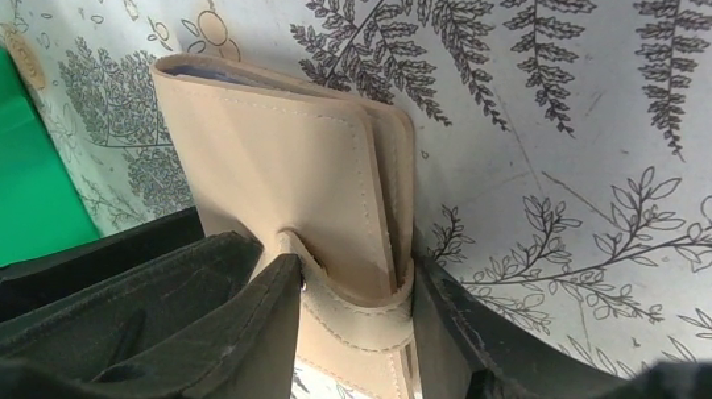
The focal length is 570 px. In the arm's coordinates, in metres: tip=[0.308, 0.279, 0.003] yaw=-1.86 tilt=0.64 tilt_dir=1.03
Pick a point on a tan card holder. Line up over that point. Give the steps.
Tan card holder: at (296, 150)
Going straight down, the gripper lands at: (358, 270)
Error right in the picture ≈ -0.015 m
Error up in the picture ≈ 0.034 m
Picture right, in the arm's axes = (cos(yaw), sin(yaw)) = (cos(-1.86), sin(-1.86)) = (-0.285, -0.958)
Picture up, in the arm's axes = (-sin(yaw), cos(yaw)) = (0.958, -0.285)
Move = error right * picture right + error up * picture up = -0.015 * (-0.285, -0.958) + 0.034 * (0.958, -0.285) = (0.037, 0.005) m
Target = tip + move = (0.308, 0.279) + (0.037, 0.005) = (0.345, 0.284) m
Length of the move = sqrt(0.037^2 + 0.005^2) = 0.037 m
Lined up to begin with (within 0.02 m)? 0.037 >= 0.02, so no
